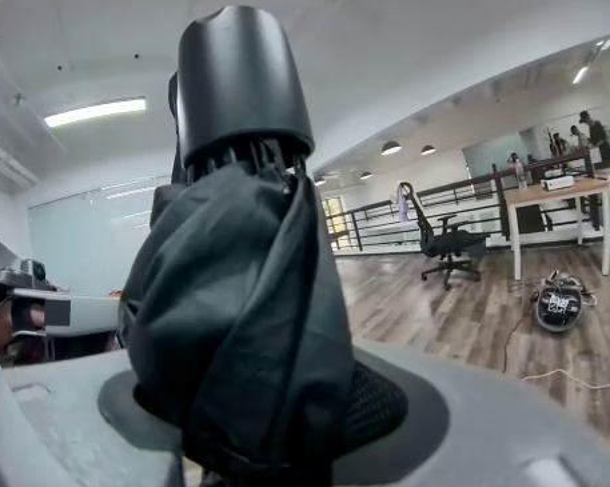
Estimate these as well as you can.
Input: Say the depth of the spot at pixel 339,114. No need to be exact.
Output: 377 centimeters
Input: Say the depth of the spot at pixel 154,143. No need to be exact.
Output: 265 centimeters
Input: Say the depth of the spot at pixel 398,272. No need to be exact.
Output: 286 centimeters
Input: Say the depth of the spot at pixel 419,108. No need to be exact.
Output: 272 centimeters
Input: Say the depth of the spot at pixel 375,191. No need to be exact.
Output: 459 centimeters
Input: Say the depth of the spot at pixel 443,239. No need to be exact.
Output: 209 centimeters
